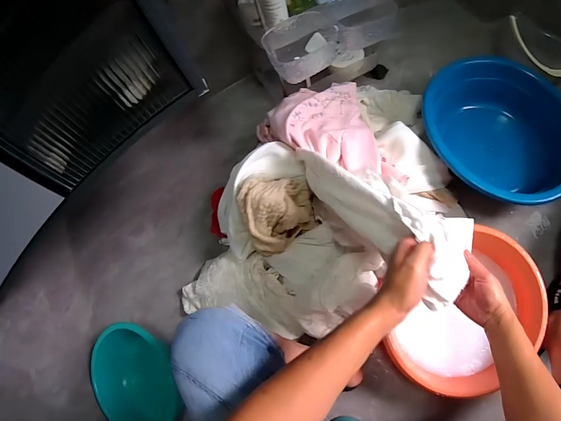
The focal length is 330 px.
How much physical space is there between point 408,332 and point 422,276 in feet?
1.627

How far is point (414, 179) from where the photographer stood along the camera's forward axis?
27.69 inches

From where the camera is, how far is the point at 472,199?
77.4 centimetres

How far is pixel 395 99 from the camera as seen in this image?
0.906 meters

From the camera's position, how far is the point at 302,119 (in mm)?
758

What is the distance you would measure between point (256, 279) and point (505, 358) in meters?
0.537

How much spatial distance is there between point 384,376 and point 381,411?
9.3 centimetres

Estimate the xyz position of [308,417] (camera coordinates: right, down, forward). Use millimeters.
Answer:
(16, 212, 296)

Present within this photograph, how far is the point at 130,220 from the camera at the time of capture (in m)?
1.037

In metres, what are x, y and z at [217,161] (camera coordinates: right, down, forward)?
(-0.201, -0.151, 1.012)

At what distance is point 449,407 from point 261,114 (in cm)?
98.2

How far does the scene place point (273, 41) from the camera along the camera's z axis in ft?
2.200

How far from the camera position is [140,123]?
1.676 feet

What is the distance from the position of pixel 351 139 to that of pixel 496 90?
46.9cm

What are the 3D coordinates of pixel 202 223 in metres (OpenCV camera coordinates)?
(-0.229, 0.034, 0.946)

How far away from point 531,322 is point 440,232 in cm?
45.1

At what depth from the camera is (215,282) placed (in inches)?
31.30

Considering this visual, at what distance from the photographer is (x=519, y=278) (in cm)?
58.9
